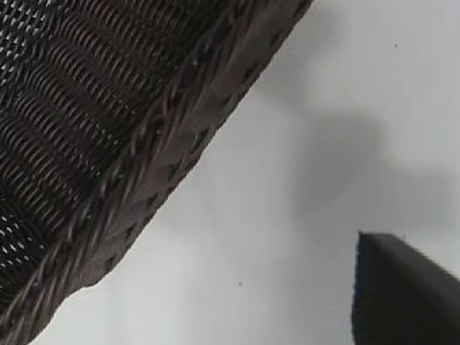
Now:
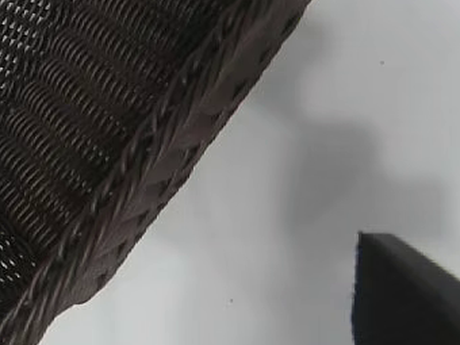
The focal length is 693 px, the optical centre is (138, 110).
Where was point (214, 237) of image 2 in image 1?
[221, 223]
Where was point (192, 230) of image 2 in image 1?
[200, 216]
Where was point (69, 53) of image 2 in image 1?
[78, 36]
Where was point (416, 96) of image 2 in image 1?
[426, 85]
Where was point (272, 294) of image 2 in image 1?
[278, 280]
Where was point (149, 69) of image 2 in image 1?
[158, 53]
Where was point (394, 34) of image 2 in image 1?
[406, 21]
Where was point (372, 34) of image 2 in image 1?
[384, 21]
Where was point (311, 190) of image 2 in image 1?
[319, 177]
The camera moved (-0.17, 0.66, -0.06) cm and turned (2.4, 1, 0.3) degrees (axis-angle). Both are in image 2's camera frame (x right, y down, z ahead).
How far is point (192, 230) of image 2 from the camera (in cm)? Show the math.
Same point in image 1: (200, 216)
Lens distortion: small
With the camera's turn undone = (200, 216) rotated by (-2.4, -1, -0.3) degrees = (189, 245)
Shift in y = 245 - 230 = 15 px
Pixels from centre = 245 - 110 = 135 px
Depth = (focal length * move down - pixels from centre * move ahead) / shift = (693 * 0.66 - 135 * (-0.06)) / 15 = (457.38 - (-8.1)) / 15 = 465.48 / 15 = 31.0 cm
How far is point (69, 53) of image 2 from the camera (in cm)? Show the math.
Same point in image 1: (78, 36)
Lens distortion: small
With the camera's turn undone = (78, 36) rotated by (-2.4, -1, -0.3) degrees = (66, 65)
Shift in y = 65 - 53 = 12 px
Pixels from centre = 65 - 110 = -45 px
Depth = (focal length * move down - pixels from centre * move ahead) / shift = (693 * 0.66 - (-45) * (-0.06)) / 12 = (457.38 - 2.7) / 12 = 454.68 / 12 = 37.9 cm
